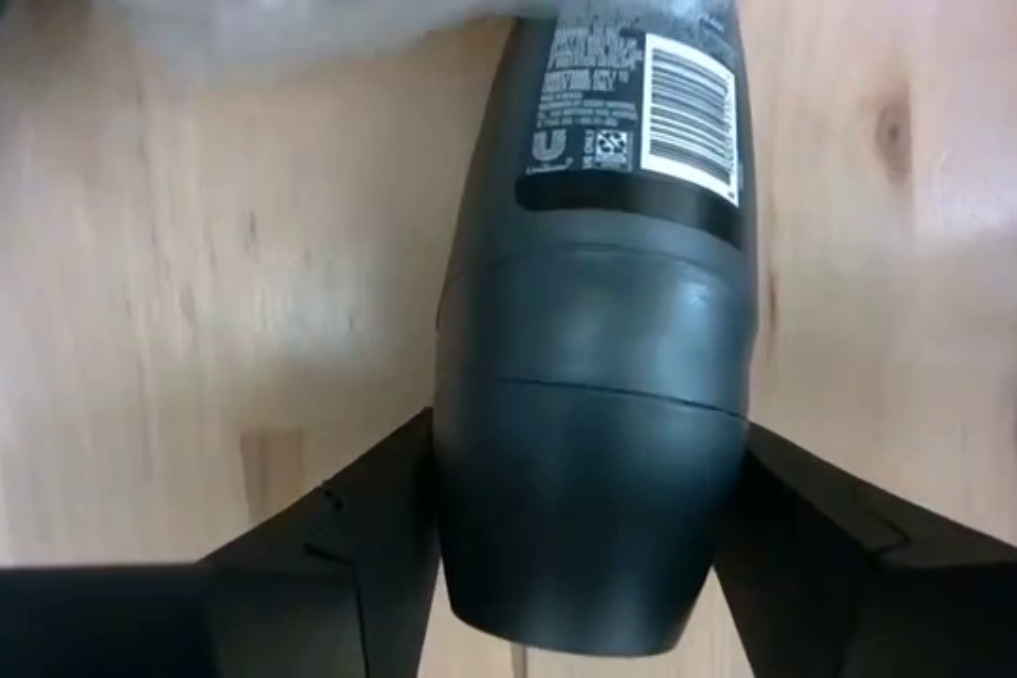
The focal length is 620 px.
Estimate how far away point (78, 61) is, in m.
0.094
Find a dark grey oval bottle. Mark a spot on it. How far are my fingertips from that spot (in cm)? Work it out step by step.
Where the fingertips would meet: pixel (581, 440), depth ≈ 10.9 cm
Dark grey oval bottle: pixel (592, 283), depth ≈ 7.1 cm
Ahead = object depth - fingertip depth = 7.1 - 10.9 = -3.8 cm
Right of the fingertips ≈ -0.2 cm
Down from the fingertips ≈ -2.4 cm
Straight-line distance = √(ahead² + right² + down²) = √((-3.8)² + (-0.2)² + (-2.4)²) = 4.5 cm
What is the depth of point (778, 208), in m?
0.113
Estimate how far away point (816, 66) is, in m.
0.112
